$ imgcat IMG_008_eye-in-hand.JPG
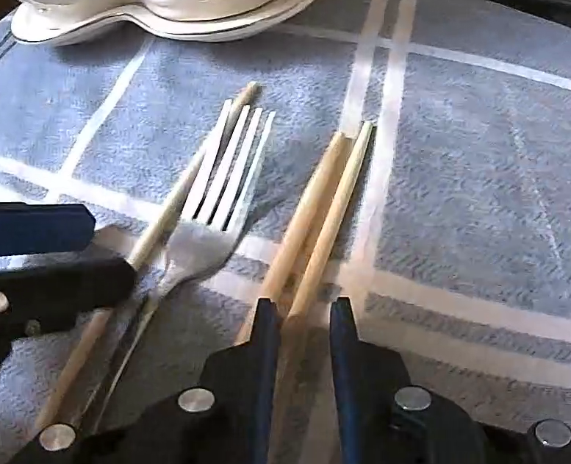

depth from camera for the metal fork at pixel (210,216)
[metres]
Approximately 0.155 m
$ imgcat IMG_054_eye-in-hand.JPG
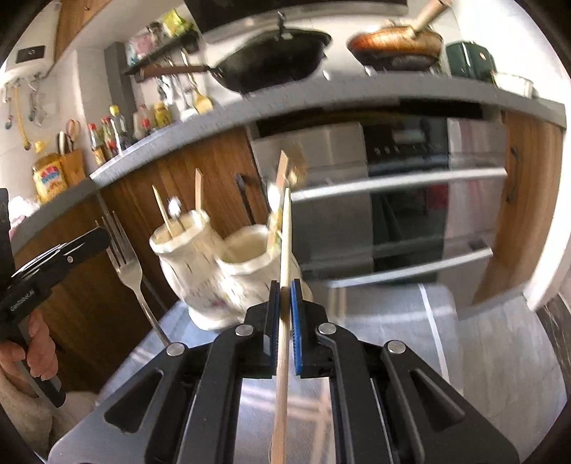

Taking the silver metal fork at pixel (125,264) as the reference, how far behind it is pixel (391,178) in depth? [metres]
Approximately 0.199 m
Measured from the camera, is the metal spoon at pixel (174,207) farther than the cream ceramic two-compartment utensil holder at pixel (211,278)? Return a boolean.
True
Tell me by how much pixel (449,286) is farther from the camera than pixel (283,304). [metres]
Approximately 0.370 m
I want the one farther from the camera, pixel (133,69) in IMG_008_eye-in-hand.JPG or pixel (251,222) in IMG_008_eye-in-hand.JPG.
Pixel (133,69) in IMG_008_eye-in-hand.JPG
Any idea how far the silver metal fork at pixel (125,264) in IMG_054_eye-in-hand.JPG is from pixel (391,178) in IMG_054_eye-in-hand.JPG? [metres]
Approximately 0.388 m
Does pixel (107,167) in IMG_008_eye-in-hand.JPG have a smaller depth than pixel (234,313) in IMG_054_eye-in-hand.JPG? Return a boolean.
True
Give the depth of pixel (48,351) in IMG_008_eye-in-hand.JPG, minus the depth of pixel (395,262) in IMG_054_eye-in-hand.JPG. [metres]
-0.335 m
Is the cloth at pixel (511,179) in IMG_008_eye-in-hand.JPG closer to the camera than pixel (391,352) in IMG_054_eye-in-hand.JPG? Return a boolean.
False
